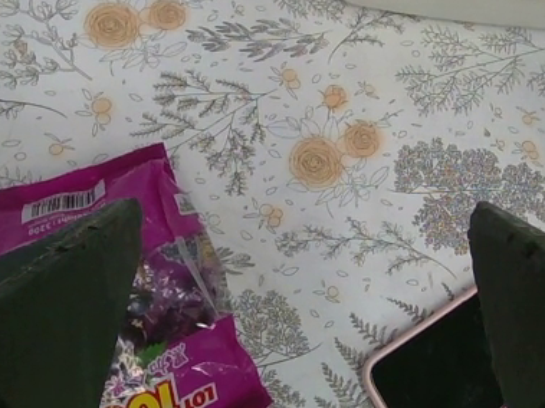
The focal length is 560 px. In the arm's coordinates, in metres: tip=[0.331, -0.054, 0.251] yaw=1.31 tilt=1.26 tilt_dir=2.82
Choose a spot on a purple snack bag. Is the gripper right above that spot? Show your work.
Purple snack bag: at (183, 382)
Where the gripper would land: (230, 304)
Offset right in the image ~ -0.027 m
Offset up in the image ~ -0.047 m
Image right, in the arm's axes = (cos(yaw), sin(yaw)) = (cos(1.31), sin(1.31)) = (0.258, 0.966)
Image up, in the arm's axes = (-sin(yaw), cos(yaw)) = (-0.966, 0.258)
Move = offset right * image right + offset up * image up = -0.027 * (0.258, 0.966) + (-0.047) * (-0.966, 0.258) = (0.038, -0.038) m
Target = tip + move = (0.331, -0.054) + (0.038, -0.038) = (0.369, -0.092) m
Distance to move = sqrt(0.038**2 + (-0.038)**2) = 0.054 m
Lined up (within 0.02 m)? 0.054 >= 0.02, so no
